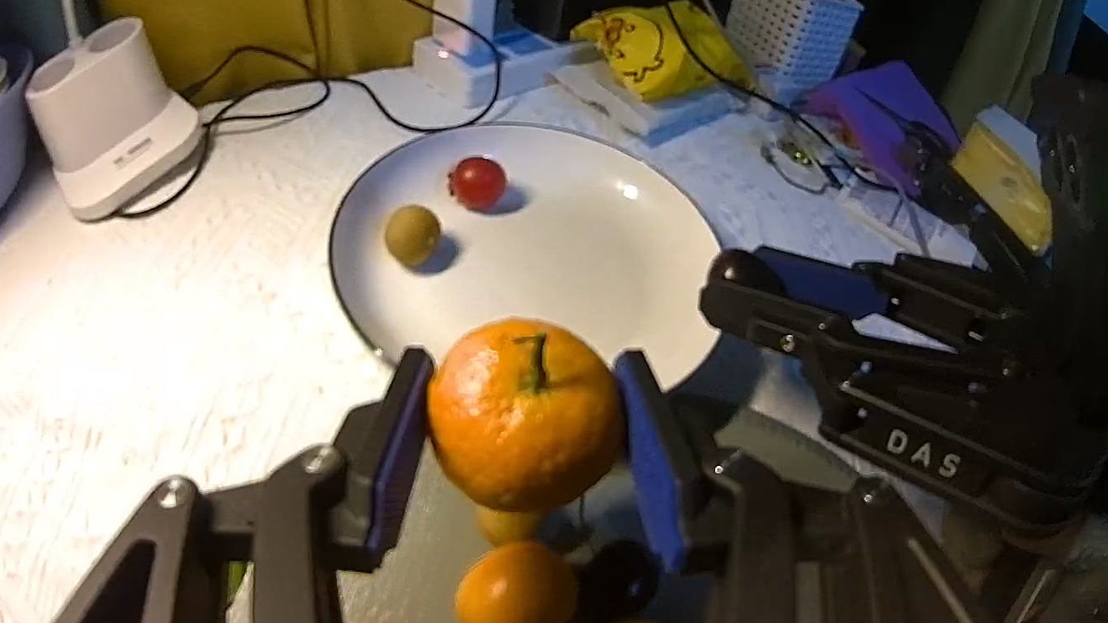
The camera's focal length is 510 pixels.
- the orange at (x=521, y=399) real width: 3.9 cm
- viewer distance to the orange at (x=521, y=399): 9.4 cm
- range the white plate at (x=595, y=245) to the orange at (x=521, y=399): 17.0 cm
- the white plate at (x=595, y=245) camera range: 25.7 cm
